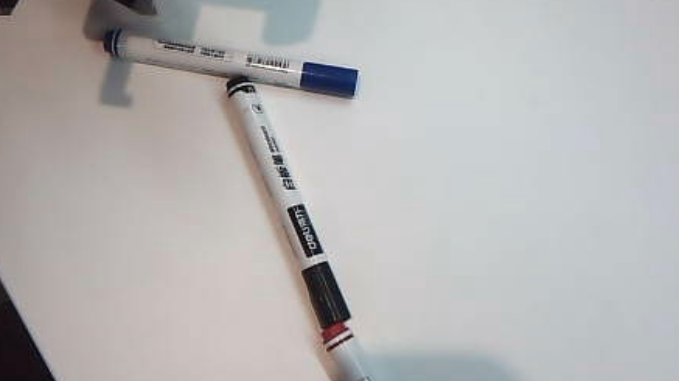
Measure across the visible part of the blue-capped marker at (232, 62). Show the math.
Physical span ≈ 14.4 cm
Edges: (105, 41), (356, 84)
Span in the image = sqrt((356 - 105)^2 + (84 - 41)^2) = 255 px
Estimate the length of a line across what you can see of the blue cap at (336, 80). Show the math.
Physical span ≈ 3.0 cm
Edges: (302, 74), (356, 84)
Span in the image = sqrt((356 - 302)^2 + (84 - 74)^2) = 55 px
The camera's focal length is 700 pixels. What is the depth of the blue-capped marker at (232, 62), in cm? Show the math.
Distance from the camera = focal length * physical span / span in the image = 700 * 14.4 / 255 = 39.5 cm
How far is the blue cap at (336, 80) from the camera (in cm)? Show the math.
Distance from the camera = focal length * physical span / span in the image = 700 * 3.0 / 55 = 38.2 cm
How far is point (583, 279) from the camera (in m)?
0.373
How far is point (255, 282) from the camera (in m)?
0.371
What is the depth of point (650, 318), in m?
0.368
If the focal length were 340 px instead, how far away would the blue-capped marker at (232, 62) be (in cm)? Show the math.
Distance from the camera = focal length * physical span / span in the image = 340 * 14.4 / 255 = 19.2 cm
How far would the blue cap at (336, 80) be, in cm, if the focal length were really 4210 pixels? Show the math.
Distance from the camera = focal length * physical span / span in the image = 4210 * 3.0 / 55 = 229.6 cm
